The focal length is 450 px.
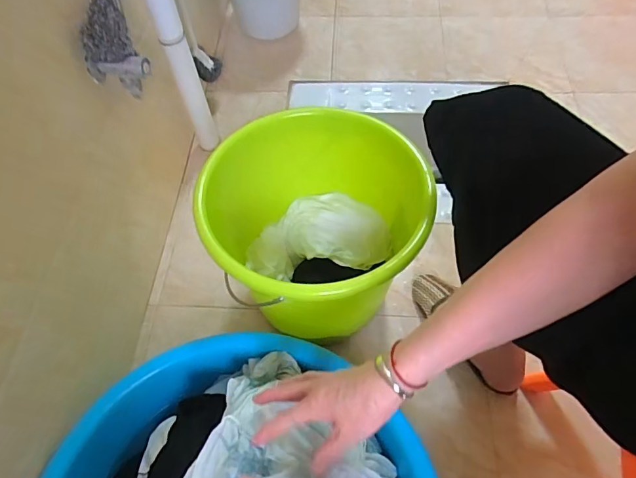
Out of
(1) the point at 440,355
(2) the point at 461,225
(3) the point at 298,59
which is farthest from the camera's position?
(3) the point at 298,59

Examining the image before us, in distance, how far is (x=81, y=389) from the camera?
629 millimetres

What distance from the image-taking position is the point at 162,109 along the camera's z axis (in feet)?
2.820

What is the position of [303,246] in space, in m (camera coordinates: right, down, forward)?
(-0.024, 0.012, 0.768)

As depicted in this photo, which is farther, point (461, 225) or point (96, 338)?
point (96, 338)

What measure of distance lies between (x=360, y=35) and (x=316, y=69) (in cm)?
16.1

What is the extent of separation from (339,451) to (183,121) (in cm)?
75.2

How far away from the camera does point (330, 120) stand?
66.4 centimetres

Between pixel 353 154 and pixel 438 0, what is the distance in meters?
0.863

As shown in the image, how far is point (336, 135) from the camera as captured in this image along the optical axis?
2.183ft

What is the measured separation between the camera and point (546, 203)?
0.497 m

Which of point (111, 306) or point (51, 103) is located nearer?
point (51, 103)

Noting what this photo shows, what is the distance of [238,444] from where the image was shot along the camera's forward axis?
48.3 centimetres

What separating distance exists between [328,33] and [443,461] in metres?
1.094

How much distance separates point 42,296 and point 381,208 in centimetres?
50.7

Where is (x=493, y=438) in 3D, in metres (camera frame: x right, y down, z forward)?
(0.281, 0.320, 0.712)

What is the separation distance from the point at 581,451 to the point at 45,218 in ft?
2.768

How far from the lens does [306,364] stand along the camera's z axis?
62.3cm

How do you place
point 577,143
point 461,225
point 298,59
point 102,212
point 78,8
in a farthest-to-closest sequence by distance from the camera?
point 298,59, point 102,212, point 78,8, point 461,225, point 577,143

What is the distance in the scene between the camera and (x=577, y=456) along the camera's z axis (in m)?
0.689

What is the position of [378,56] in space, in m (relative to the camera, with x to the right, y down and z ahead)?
(0.163, -0.491, 1.197)

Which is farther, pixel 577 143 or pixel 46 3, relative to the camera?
pixel 46 3

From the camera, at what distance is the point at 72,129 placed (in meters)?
0.598
